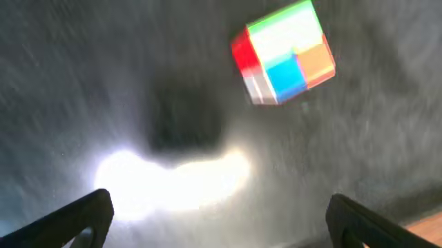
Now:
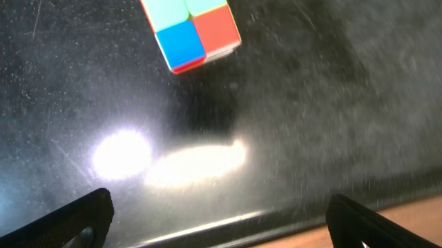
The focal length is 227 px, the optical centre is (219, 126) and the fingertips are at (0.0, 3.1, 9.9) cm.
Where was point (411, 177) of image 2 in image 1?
out of view
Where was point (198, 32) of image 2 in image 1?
[301, 66]
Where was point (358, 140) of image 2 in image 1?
[416, 148]
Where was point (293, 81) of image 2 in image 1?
[356, 99]
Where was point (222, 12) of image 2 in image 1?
[320, 46]
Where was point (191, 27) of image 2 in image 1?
[294, 63]
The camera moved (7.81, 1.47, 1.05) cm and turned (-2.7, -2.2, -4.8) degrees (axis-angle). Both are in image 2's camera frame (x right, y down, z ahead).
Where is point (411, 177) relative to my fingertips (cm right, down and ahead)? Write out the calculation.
Match in image 1: out of view, so can't triangulate
Depth ≈ 23.1 cm
Right of the camera ≈ 19.8 cm
Down from the camera ≈ 5.3 cm
Offset = (right, down, depth) - fingertips = (19.8, 5.3, 23.1) - (0.0, 3.1, 9.9) = (19.8, 2.2, 13.2) cm
Would the fingertips close on that exact spot? no
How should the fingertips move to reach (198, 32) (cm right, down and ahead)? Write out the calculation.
Match in image 1: (301, 66)
Lens distortion: small
Without the rotation = (301, 66) rotated by (2.7, 2.2, 4.8) degrees = (318, 61)
Disparity in x = 318 - 198 = 120 px
Pixels from centre = 318 - 219 = 99 px
Depth = (focal length * move right - pixels from centre * move ahead) / disparity = (227 * 7.81 - 99 * 1.05) / 120 = (1772.87 - 103.95) / 120 = 1668.92 / 120 = 13.9 cm
Right of the camera = (x - centre x) * depth / focal length = (198 - 219) * 13.9 / 227 = -1.3 cm
Down from the camera = (y - centre y) * depth / focal length = (32 - 126) * 13.9 / 227 = -5.8 cm
Offset = (right, down, depth) - fingertips = (-1.3, -5.8, 13.9) - (0.0, 3.1, 9.9) = (-1.3, -8.9, 4.0) cm
Would the fingertips close on that exact spot? no
